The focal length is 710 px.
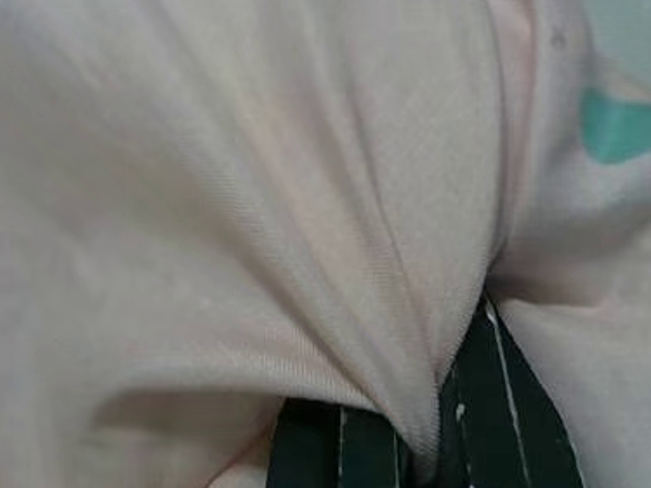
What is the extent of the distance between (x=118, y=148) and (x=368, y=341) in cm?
4.2

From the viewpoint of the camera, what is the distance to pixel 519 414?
73mm

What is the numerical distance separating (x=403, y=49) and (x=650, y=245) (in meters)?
0.04

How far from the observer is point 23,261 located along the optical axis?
105mm

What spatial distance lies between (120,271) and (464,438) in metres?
0.05

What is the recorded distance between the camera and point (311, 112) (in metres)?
0.09

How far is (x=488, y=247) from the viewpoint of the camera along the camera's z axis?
0.08 metres

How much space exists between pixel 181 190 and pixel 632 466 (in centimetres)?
6.1

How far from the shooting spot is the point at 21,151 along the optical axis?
0.336 ft

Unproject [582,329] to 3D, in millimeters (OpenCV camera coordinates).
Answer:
(33, 11, 90)

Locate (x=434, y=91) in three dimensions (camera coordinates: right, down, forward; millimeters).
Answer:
(14, -20, 90)

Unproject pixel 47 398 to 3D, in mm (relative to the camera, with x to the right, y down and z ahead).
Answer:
(-39, 22, 103)

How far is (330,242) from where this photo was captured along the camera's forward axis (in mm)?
81

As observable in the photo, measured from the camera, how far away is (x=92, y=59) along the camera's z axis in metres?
0.10

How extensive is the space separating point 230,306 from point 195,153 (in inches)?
0.75

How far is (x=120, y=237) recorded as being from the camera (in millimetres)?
97

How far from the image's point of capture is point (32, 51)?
3.88 inches

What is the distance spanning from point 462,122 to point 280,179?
0.02 m
